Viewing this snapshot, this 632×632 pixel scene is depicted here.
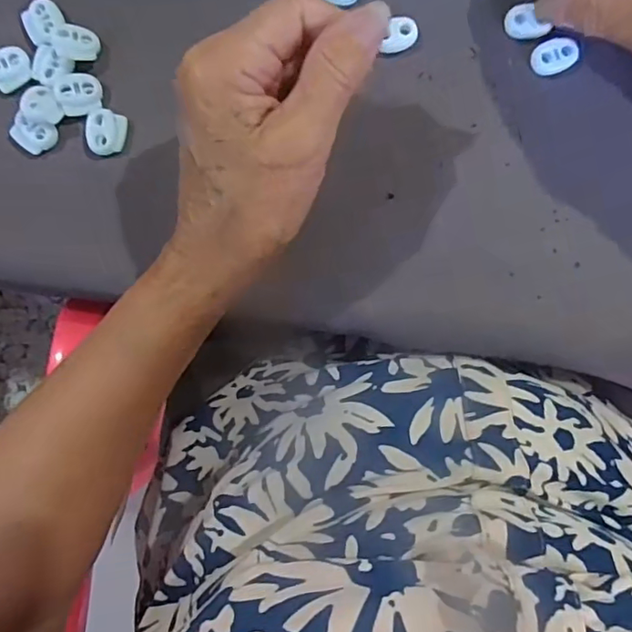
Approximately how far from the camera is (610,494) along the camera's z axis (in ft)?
0.796

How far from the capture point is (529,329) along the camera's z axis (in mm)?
271

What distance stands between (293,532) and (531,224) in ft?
0.603

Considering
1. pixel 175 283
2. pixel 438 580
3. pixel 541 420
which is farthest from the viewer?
pixel 541 420

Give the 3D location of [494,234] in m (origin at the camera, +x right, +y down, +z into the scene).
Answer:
(0.088, -0.040, 0.268)

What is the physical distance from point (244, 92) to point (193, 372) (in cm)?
20.1

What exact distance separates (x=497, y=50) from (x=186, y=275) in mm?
190

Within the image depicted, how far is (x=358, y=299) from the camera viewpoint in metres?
0.265

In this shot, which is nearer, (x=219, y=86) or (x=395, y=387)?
(x=219, y=86)

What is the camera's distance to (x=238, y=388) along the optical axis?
0.310m

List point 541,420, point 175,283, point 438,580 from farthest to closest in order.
point 541,420, point 175,283, point 438,580

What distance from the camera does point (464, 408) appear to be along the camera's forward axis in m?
0.253

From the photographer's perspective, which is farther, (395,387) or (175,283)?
(395,387)

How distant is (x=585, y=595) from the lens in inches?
6.83

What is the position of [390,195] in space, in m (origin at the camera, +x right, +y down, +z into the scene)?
(0.036, -0.059, 0.266)

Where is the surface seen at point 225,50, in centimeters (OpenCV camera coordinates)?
(-3.2, -9.5, 19.5)

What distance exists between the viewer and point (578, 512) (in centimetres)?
23.7

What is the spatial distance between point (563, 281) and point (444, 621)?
171 millimetres

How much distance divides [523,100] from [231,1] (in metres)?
0.154

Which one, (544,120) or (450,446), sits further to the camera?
(544,120)

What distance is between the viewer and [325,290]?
263 millimetres

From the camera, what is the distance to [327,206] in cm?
26.2

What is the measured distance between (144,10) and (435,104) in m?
0.154
